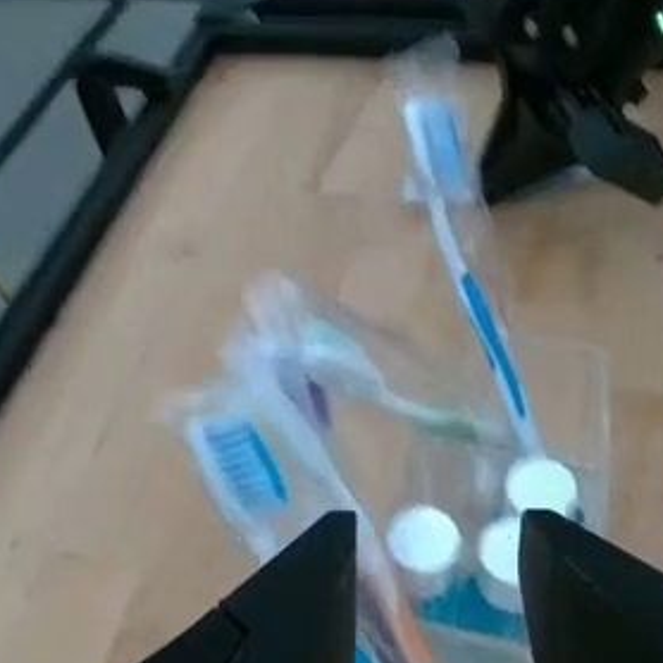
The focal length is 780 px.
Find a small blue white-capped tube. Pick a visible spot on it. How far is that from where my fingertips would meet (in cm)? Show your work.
Where the fingertips would meet: at (433, 536), depth ≈ 11.0 cm
Small blue white-capped tube: at (420, 533), depth ≈ 24.4 cm
Ahead = object depth − fingertip depth = 24.4 − 11.0 = 13.4 cm
Right of the fingertips ≈ 0.9 cm
Down from the fingertips ≈ 2.3 cm
Total distance = √(ahead² + right² + down²) = √(13.4² + 0.9² + 2.3²) = 13.6 cm
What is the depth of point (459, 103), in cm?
53.2
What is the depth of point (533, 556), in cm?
9.9
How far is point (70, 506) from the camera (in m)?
0.369
